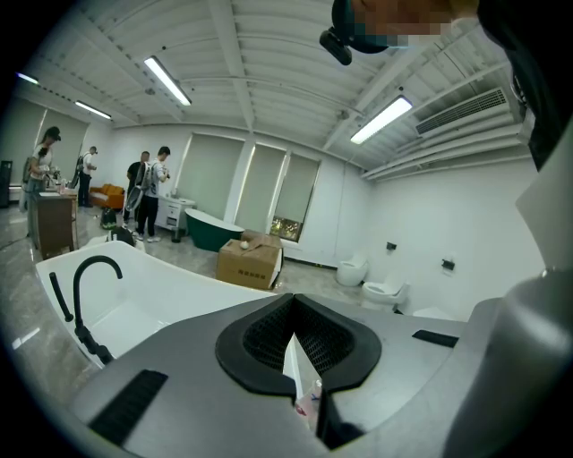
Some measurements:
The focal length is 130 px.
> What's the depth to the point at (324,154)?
around 114 in
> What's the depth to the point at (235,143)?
around 107 in
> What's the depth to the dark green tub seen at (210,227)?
around 85 in
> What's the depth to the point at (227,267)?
around 60 in
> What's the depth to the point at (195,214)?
around 90 in
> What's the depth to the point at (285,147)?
around 111 in
